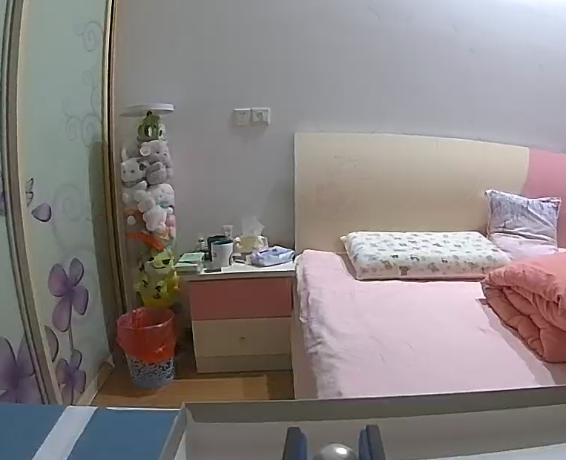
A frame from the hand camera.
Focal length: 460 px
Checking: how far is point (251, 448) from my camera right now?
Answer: Approximately 0.26 m.
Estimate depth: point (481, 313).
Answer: Approximately 1.36 m.
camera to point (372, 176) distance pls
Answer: Approximately 2.08 m.
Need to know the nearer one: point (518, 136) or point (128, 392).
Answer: Point (128, 392).
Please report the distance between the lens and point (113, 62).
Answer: Approximately 2.05 m.
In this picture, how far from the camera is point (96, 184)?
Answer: Approximately 1.96 m.
